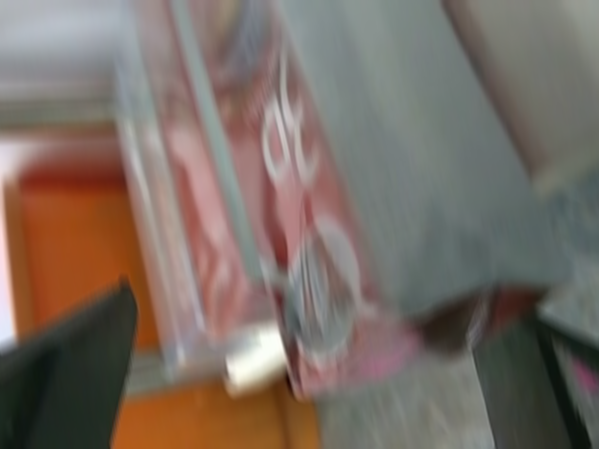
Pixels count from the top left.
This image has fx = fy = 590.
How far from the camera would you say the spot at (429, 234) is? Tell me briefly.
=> Looks like 0.105m.
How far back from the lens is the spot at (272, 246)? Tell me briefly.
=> Estimated at 0.147m.
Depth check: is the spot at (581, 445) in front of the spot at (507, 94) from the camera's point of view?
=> yes
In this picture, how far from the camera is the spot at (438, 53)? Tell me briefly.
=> 0.120m.
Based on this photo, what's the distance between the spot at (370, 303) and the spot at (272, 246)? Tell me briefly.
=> About 0.046m.
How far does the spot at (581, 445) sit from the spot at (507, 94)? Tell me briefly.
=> roughly 0.066m
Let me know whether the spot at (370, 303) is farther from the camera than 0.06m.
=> yes
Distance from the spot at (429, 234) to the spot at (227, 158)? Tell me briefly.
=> ~0.076m
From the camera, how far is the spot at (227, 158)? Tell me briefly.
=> About 0.165m from the camera.
